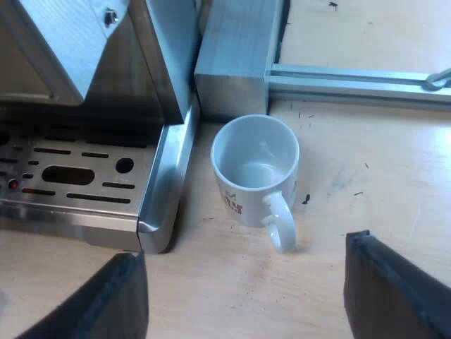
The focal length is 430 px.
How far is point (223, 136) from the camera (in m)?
0.41
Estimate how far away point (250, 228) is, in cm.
45.7
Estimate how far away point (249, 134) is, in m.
0.43
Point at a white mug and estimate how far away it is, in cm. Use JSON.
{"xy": [254, 166], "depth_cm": 46.8}
